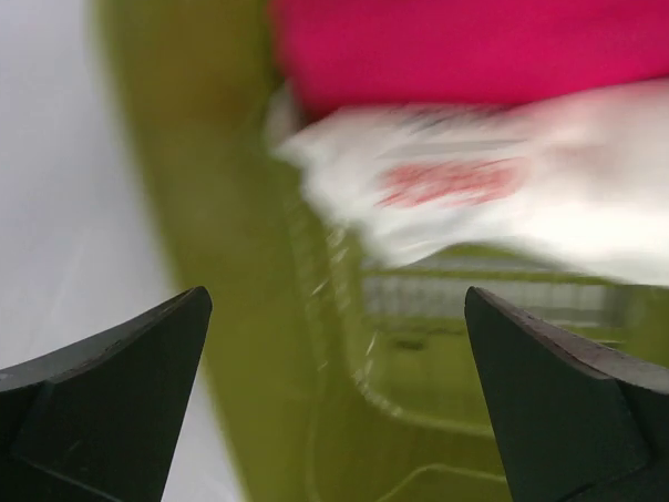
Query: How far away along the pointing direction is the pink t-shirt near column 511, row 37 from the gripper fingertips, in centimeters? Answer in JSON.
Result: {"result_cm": 9.1}
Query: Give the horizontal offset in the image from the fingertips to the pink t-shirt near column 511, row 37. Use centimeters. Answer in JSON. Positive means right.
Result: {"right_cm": 6.8}
